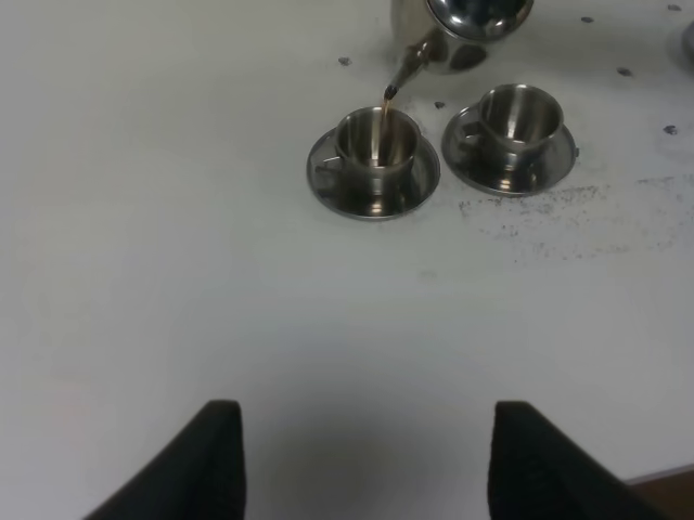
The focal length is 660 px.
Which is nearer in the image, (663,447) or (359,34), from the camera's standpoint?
(663,447)

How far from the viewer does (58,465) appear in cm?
30.1

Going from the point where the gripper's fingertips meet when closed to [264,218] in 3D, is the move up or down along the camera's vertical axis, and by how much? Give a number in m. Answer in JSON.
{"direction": "up", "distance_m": 0.057}

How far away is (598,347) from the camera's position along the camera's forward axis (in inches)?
13.18

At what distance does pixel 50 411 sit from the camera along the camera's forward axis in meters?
0.316

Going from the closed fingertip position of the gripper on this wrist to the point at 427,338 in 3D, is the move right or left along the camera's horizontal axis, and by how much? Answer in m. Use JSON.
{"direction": "right", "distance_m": 0.035}

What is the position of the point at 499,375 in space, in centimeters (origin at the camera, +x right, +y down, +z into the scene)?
(7.2, 5.5, 32.6)

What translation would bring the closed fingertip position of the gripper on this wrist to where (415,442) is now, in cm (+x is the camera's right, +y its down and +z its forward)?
(2.6, 5.3, 18.3)

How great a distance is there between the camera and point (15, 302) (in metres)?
0.350

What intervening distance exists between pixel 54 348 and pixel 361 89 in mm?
249

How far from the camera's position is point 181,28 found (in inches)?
18.88

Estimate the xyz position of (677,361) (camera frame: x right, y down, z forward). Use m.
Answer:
(0.161, 0.048, 0.330)

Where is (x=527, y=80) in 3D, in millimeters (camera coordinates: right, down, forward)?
(118, -125, 449)

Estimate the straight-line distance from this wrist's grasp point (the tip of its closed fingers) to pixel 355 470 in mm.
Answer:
187

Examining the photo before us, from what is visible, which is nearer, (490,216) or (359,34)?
(490,216)

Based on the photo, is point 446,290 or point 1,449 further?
point 446,290

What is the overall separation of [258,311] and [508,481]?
248mm

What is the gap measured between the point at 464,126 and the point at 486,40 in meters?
0.073

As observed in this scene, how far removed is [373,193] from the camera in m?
0.377

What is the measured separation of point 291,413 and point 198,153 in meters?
0.183

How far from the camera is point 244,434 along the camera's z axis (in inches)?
12.15

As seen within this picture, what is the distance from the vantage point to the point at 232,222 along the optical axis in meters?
0.380

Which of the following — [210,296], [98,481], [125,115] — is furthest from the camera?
[125,115]

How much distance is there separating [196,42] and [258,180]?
5.49 inches

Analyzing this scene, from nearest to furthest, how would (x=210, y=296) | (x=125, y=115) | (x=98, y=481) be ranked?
(x=98, y=481)
(x=210, y=296)
(x=125, y=115)

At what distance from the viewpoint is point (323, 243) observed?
0.372m

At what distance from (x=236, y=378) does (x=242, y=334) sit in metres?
0.025
